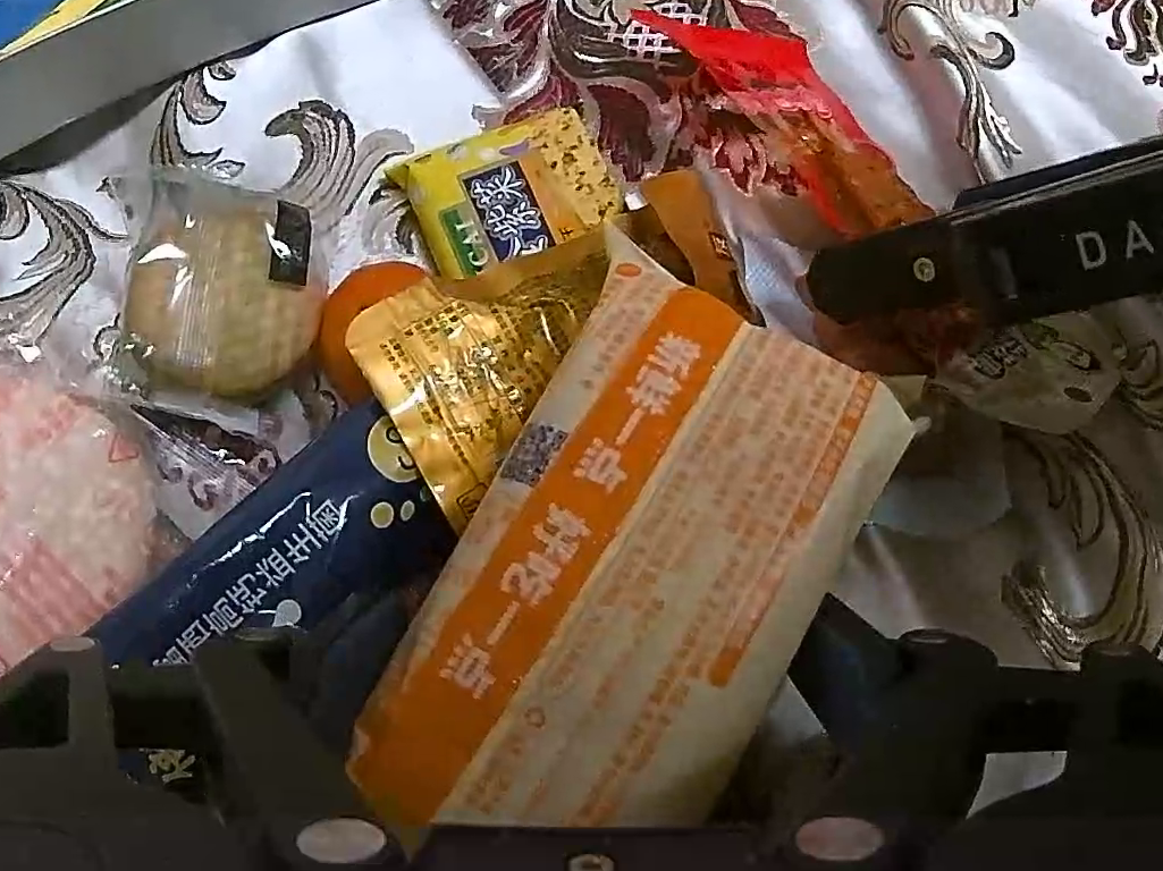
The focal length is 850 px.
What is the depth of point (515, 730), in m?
0.109
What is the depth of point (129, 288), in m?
0.173
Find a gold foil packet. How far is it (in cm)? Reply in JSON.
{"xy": [445, 371], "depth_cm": 16.3}
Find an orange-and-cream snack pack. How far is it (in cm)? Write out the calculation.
Pixel: (629, 552)
Edges: (477, 512), (785, 670)
Apparent span = √((785 − 477)² + (670 − 512)²) = 346 px
Real span ≈ 5.1 cm
Depth = focal length × real span ÷ apparent span = 850 × 5.1 ÷ 346 = 12.5 cm
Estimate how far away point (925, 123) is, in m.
0.256
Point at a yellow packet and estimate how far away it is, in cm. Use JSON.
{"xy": [507, 195], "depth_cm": 21.4}
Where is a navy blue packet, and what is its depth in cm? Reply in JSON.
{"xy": [275, 552], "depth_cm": 15.5}
